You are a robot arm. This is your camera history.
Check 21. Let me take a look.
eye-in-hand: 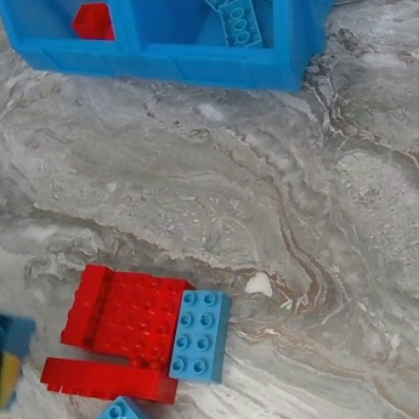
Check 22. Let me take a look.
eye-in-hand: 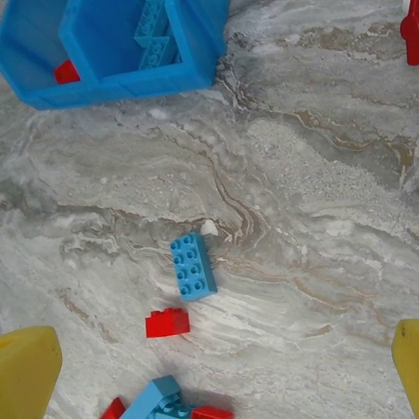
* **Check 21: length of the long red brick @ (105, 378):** 0.10 metres
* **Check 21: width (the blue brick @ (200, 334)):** 0.03 metres
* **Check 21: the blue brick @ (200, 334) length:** 0.06 metres
